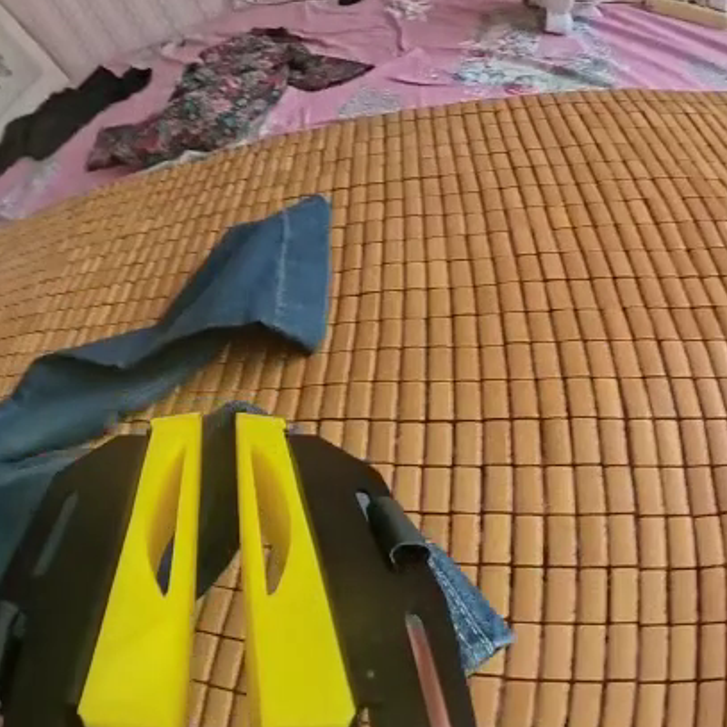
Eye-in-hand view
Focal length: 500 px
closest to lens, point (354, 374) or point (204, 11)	point (354, 374)
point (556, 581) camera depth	322 millimetres
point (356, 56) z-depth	918 millimetres
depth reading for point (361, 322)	500 millimetres
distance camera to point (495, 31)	865 millimetres
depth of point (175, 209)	731 millimetres
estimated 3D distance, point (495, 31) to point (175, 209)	702 millimetres
